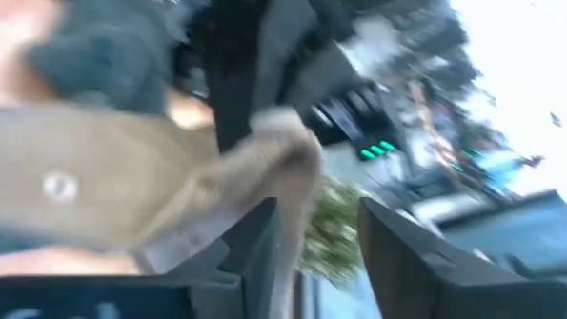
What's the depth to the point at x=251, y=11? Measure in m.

It's about 0.13 meters away.

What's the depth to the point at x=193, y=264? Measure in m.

It's about 0.06 meters away.

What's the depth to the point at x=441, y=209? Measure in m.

It's about 3.75 meters away.

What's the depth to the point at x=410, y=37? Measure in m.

It's about 4.21 meters away.

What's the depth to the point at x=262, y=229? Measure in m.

It's about 0.08 meters away.

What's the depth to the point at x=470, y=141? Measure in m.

It's about 3.68 meters away.

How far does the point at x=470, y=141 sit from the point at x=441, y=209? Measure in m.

0.88 meters

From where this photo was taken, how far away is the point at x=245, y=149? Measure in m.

0.11 meters.

